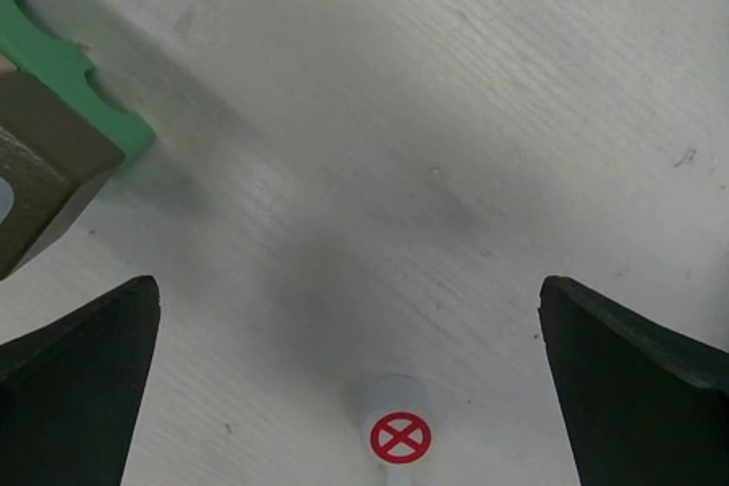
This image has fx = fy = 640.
(1) What is the Euclidean distance from the gripper fingertips to the small white peg at [396, 459]?
Solution: 7.1 centimeters
